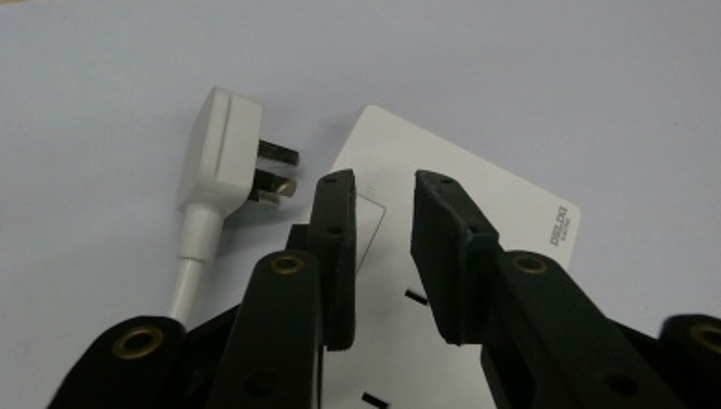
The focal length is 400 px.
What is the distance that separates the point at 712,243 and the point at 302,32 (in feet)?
0.649

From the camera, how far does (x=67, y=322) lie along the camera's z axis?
4.94 inches

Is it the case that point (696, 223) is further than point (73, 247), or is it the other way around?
point (696, 223)

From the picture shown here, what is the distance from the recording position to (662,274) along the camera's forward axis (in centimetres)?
16.2

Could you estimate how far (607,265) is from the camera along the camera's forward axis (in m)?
0.160

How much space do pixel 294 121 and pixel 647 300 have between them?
0.512 ft

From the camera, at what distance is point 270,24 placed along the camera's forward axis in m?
0.174

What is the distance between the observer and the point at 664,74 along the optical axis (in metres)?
0.199

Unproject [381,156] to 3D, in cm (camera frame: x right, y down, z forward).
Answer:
(0.7, -1.6, 13.4)

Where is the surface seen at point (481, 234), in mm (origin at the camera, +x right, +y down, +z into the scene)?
(23, 6, 76)

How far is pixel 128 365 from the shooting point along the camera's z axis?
0.184 feet

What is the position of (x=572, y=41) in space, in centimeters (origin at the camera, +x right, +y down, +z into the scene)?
(10.4, -8.0, 19.7)

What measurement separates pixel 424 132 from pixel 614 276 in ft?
0.317

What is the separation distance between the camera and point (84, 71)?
0.503ft

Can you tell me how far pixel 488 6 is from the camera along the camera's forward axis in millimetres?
197

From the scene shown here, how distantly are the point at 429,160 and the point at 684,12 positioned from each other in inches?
7.63

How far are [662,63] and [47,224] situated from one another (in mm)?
278

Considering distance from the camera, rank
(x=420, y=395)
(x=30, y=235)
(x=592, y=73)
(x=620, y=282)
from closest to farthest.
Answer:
(x=420, y=395), (x=30, y=235), (x=620, y=282), (x=592, y=73)

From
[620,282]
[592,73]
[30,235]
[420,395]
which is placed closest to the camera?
[420,395]

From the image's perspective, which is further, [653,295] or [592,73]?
[592,73]

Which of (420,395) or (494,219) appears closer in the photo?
(420,395)

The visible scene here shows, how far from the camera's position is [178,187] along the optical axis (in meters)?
0.145

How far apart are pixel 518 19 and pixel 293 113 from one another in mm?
124
